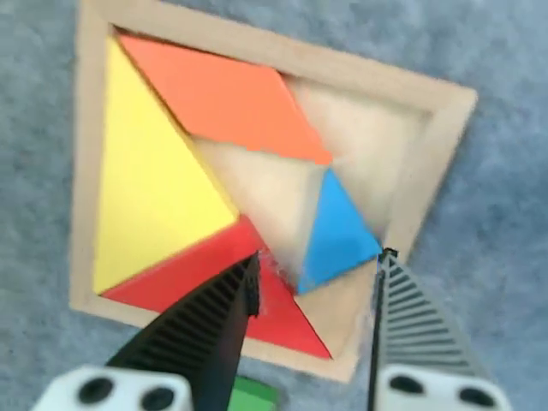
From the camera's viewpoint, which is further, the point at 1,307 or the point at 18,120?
the point at 1,307

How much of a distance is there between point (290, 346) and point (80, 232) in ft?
0.316

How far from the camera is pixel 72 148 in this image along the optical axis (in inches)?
5.81

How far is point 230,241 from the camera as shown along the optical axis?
0.146 meters

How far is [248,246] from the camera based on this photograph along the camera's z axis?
0.146 meters

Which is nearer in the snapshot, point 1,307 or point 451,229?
point 451,229

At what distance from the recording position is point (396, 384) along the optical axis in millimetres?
73

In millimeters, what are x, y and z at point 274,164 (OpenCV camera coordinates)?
(0, -15, 141)

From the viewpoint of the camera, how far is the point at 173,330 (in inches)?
3.59

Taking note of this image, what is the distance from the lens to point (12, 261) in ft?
0.561

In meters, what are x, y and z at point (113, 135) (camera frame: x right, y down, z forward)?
(-0.056, -0.024, 0.135)

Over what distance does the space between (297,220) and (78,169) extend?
83mm

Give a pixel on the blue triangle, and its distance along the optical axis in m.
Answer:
(338, 223), 0.141 m

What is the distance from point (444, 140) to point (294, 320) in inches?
3.47

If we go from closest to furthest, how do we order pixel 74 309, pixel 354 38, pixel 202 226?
pixel 354 38 → pixel 202 226 → pixel 74 309

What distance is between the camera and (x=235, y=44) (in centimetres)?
12.2

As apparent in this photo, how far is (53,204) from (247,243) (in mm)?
82

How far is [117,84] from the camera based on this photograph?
128 mm

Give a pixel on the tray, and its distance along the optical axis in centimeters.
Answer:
(437, 171), 13.3 centimeters
